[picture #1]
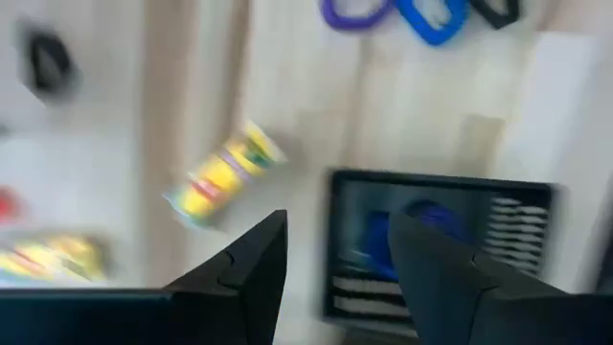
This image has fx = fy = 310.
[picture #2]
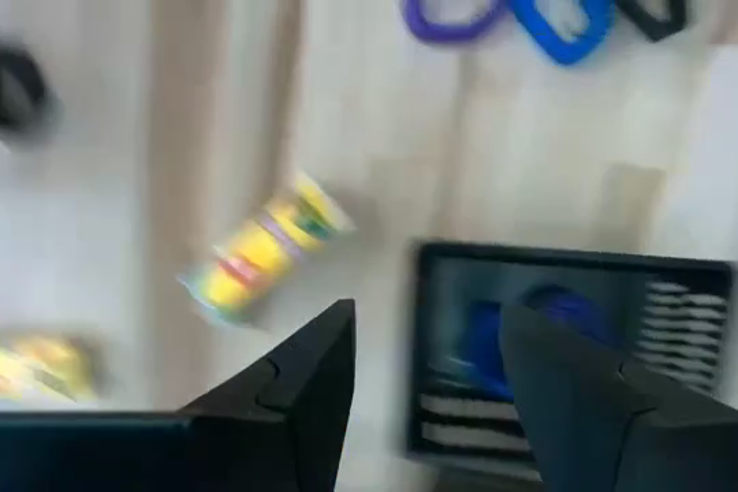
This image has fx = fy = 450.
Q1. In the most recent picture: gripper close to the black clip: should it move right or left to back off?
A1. left

